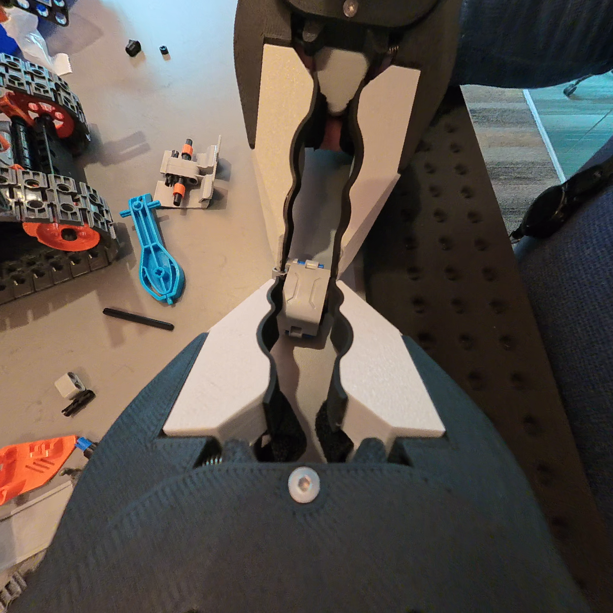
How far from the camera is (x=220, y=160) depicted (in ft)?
0.714

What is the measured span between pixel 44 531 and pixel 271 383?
164 millimetres

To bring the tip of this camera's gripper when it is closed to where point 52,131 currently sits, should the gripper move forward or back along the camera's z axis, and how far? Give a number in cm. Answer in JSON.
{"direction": "forward", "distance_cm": 3.7}

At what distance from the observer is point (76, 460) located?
14.3 cm

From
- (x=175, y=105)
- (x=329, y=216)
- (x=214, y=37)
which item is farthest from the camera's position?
(x=214, y=37)

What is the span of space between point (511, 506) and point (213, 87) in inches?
13.56

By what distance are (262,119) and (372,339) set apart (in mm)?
113

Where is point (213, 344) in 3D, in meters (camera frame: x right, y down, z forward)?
(-0.032, 0.013, 0.088)

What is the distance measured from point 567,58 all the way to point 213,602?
350 mm

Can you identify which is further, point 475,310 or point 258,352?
point 475,310

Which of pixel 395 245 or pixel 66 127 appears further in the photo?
pixel 66 127

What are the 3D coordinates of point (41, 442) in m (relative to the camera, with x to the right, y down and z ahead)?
(-0.146, 0.075, 0.142)

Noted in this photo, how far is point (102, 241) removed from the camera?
181 mm

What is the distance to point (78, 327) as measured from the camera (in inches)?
6.63

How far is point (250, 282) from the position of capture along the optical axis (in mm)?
181

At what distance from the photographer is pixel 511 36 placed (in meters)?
0.182

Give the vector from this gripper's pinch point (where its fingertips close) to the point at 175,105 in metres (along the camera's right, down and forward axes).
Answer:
(-0.122, -0.171, 0.087)

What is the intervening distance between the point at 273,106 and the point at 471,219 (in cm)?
14.3

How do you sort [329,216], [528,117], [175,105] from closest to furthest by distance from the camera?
[329,216]
[175,105]
[528,117]

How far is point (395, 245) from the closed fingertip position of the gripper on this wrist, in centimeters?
6.4

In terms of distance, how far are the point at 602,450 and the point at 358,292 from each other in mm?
142

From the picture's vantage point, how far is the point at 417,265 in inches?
6.39

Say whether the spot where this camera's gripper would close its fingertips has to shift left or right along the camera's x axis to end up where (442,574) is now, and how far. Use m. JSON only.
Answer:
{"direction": "right", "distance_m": 0.021}

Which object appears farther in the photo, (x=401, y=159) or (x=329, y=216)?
(x=329, y=216)

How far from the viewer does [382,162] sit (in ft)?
0.410

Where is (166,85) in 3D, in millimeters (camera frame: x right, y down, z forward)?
(-135, -213, 248)

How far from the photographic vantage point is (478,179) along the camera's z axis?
187 millimetres
